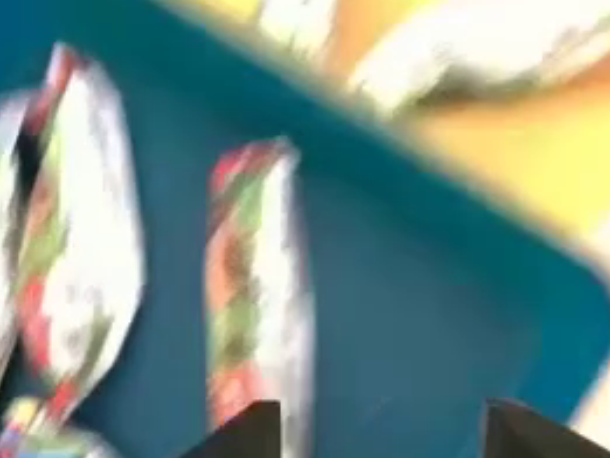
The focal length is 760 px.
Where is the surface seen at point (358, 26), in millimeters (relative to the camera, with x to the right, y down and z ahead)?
(21, -79, 308)

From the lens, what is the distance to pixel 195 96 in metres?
0.297

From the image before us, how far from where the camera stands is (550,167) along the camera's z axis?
0.297m

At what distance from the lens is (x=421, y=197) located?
0.265m

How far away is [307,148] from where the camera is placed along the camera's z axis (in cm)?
28.7

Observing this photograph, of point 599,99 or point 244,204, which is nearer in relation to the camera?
point 244,204

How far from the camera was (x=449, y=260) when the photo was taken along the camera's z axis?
282 millimetres

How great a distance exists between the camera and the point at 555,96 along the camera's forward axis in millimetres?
302

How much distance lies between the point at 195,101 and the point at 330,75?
5.4 centimetres

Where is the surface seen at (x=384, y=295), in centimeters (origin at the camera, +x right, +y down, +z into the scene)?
(2.9, 2.5, 28.2)

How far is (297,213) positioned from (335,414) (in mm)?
76

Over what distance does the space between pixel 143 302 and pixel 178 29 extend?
0.098 m

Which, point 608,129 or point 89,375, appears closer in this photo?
point 89,375

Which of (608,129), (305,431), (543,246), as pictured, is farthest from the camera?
(608,129)

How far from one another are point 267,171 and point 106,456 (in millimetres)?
111

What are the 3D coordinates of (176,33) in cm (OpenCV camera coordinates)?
(-4.5, -6.8, 27.1)

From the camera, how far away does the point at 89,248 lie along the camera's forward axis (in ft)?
0.807

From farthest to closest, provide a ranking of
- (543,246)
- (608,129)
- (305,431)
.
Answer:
(608,129), (305,431), (543,246)

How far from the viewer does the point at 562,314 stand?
258 millimetres

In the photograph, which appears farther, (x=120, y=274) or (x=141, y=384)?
(x=141, y=384)

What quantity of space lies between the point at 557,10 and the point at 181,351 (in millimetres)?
183

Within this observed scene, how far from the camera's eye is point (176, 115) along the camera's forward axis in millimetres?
298

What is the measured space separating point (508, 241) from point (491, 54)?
75mm
